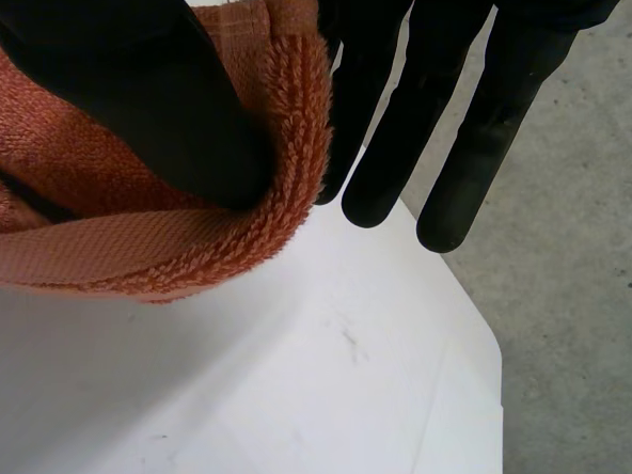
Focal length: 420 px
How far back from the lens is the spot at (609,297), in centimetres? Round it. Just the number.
63
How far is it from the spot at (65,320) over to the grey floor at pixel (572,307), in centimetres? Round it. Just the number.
70
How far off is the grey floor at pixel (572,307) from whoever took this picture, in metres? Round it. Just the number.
0.66
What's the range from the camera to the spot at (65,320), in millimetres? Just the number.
201
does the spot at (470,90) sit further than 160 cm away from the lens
No.
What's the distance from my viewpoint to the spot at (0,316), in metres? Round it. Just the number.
0.18
